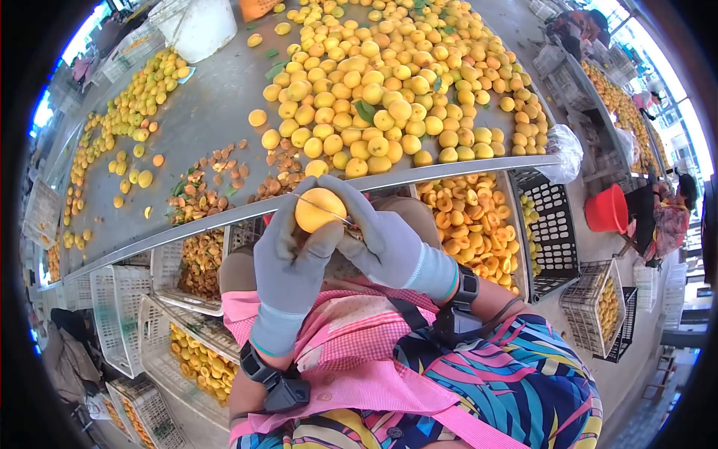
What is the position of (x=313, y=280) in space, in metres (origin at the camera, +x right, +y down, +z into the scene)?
(-0.051, 0.044, 0.203)

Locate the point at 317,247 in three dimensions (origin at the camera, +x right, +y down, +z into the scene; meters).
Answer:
(-0.045, 0.013, 0.198)

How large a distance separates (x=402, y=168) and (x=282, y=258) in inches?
15.11

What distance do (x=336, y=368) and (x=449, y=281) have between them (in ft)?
0.560

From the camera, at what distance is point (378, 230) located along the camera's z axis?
0.210m

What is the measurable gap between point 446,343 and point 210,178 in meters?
0.569

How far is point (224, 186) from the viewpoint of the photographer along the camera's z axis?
44.2 cm

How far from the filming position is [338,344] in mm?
311

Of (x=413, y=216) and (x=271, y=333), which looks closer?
(x=271, y=333)

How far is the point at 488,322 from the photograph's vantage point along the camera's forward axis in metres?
0.270

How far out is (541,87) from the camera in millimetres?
1249

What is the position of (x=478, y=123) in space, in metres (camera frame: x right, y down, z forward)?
(0.284, -0.285, 0.503)

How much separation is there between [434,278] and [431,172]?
1.019 feet

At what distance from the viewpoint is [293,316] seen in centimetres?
19.9

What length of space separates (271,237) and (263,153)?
0.354 meters

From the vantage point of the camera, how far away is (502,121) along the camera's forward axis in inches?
20.94

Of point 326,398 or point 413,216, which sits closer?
point 326,398

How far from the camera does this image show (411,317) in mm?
342

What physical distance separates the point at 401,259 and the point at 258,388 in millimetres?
223

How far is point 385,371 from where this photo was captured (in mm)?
205
